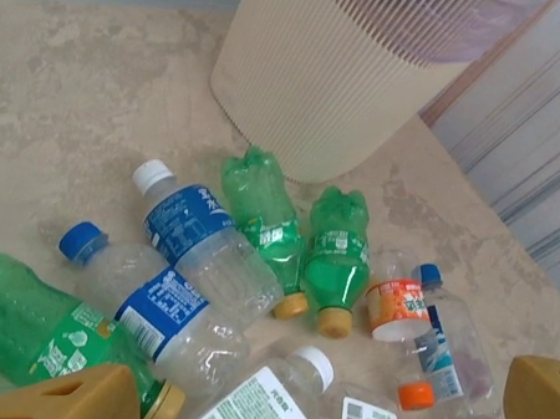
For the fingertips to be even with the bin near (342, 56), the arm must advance 38.4 cm.
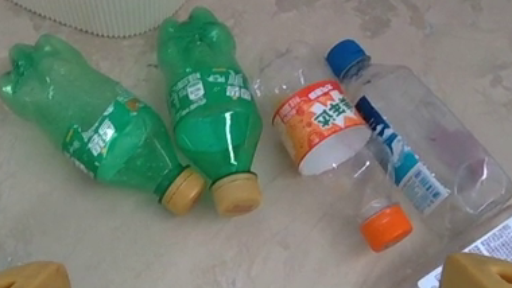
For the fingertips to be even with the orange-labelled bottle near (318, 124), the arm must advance 23.6 cm.
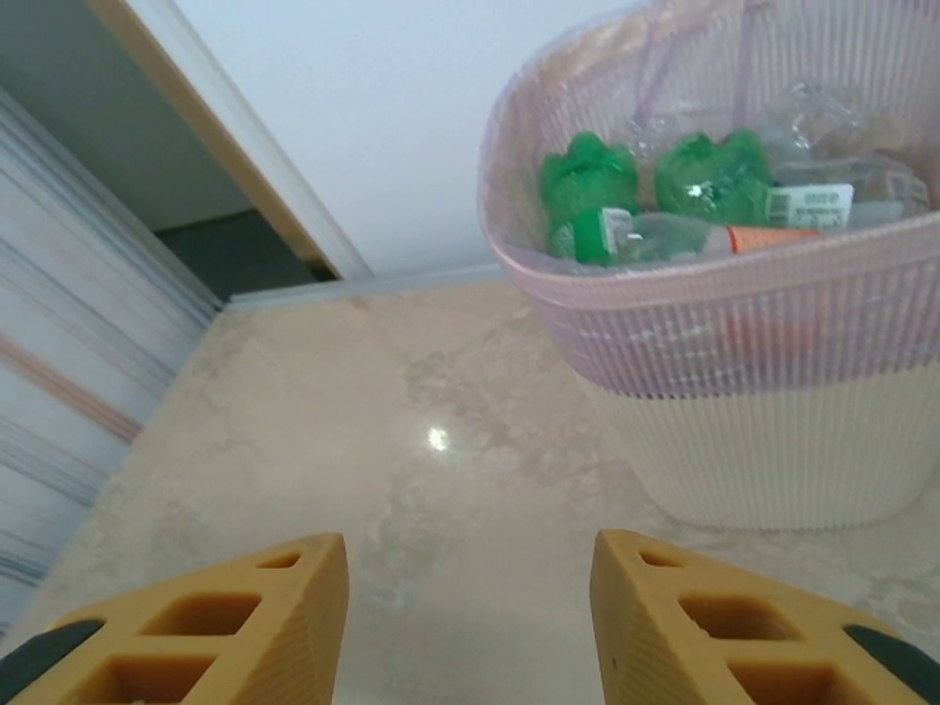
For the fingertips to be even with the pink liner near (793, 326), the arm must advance 14.5 cm.
